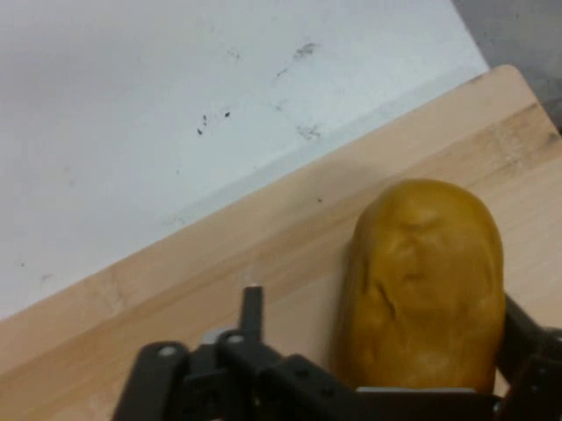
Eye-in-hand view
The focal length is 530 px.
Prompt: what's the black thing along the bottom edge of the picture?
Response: The gripper

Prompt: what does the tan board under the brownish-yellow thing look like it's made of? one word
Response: Wood

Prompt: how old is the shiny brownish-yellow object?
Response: Can't tell from a photo

Prompt: Along the viewing direction, how far away is the surface at (x=372, y=176)? Reply in plain English.
Response: Approximately 24.0 cm.

Prompt: Straight-line distance, the point @ (x=421, y=284) to the surface at (x=387, y=181)? Reply in plain English.
Response: Estimated: 7.3 cm.

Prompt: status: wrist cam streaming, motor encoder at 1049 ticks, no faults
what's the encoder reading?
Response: 1049 ticks

Prompt: distance camera the point @ (x=421, y=284)
Reply in plain English.
Response: About 17.6 cm from the camera.

